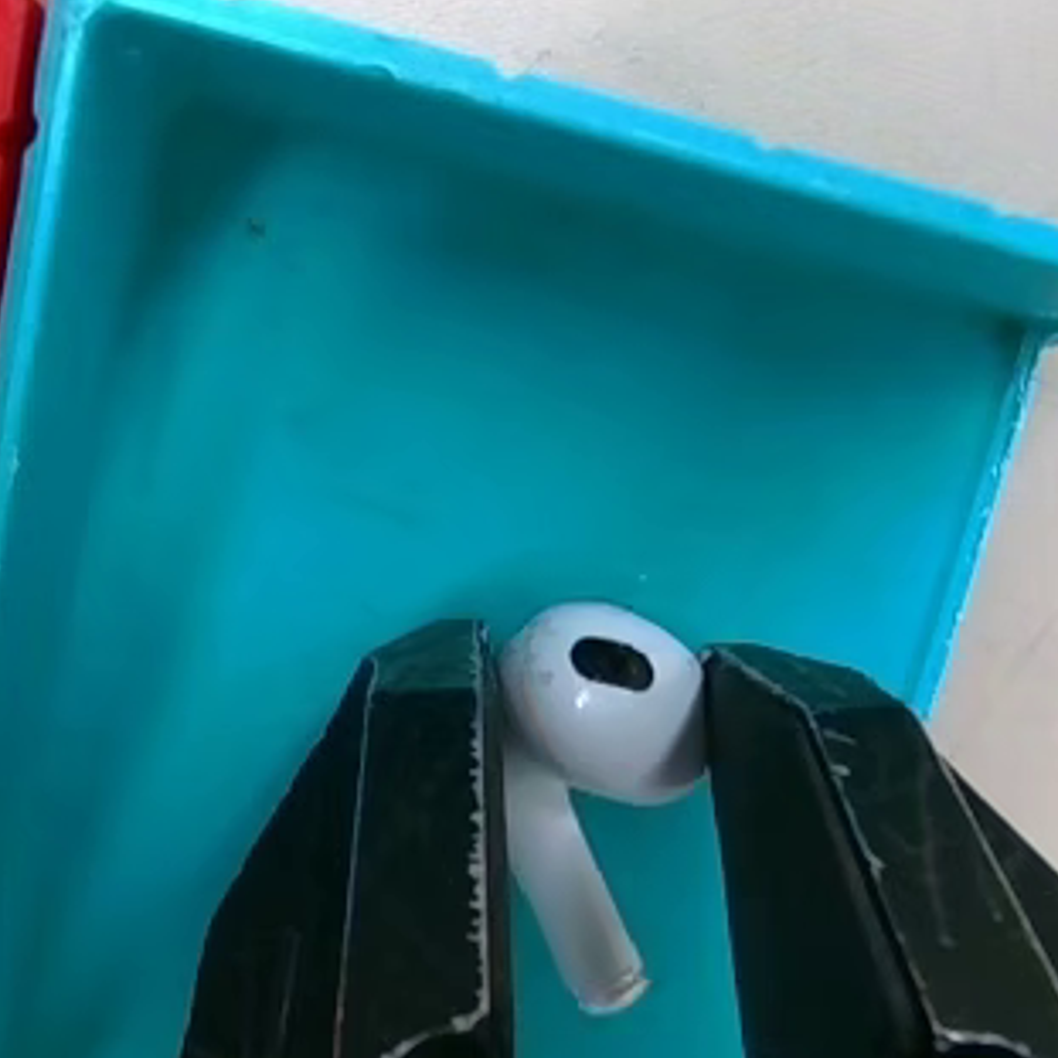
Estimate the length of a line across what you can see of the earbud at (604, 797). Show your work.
Real span: about 3.1 cm
Opposite edges: (597, 602), (613, 1010)
Apparent span = sqrt((613 - 597)^2 + (1010 - 602)^2) = 408 px
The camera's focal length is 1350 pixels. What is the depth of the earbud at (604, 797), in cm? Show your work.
Distance = focal length * real span / apparent span = 1350 * 3.1 / 408 = 10.3 cm
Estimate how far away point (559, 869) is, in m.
0.099
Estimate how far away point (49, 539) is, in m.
0.086
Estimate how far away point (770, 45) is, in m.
0.106
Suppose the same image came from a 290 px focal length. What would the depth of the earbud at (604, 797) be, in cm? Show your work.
Distance = focal length * real span / apparent span = 290 * 3.1 / 408 = 2.2 cm
